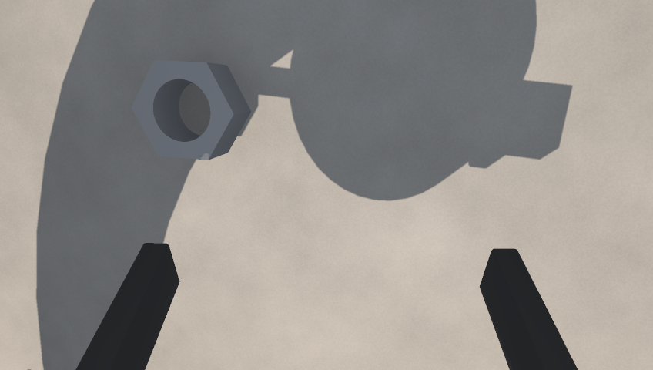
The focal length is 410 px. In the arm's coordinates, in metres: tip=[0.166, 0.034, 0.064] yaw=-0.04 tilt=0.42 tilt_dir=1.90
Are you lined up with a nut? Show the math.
Nut: pixel (167, 117)
Spot straight below the gripper: (351, 209)
Offset right in the image ≈ -0.080 m
Offset up in the image ≈ 0.039 m
Image right, in the arm's axes = (cos(yaw), sin(yaw)) = (cos(-0.04), sin(-0.04)) = (0.999, -0.040)
Image up, in the arm's axes = (-sin(yaw), cos(yaw)) = (0.040, 0.999)
Move = offset right * image right + offset up * image up = -0.080 * (0.999, -0.040) + 0.039 * (0.040, 0.999) = (-0.078, 0.042) m
Goal = tip + move = (0.166, 0.034) + (-0.078, 0.042) = (0.088, 0.076) m
Length of the move = sqrt((-0.078)^2 + 0.042^2) = 0.089 m
Lined up (within 0.02 m)? 0.089 >= 0.02, so no
